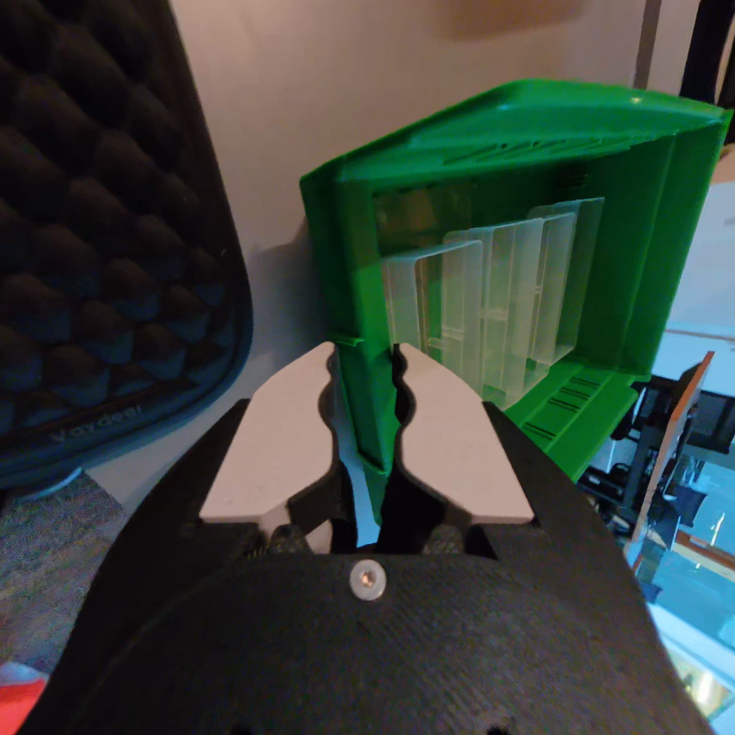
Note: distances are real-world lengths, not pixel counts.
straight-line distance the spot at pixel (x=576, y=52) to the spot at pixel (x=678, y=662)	7081 mm
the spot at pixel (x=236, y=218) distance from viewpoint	132 mm
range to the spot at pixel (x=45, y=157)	82 mm
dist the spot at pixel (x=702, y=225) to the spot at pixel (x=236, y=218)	5006 mm
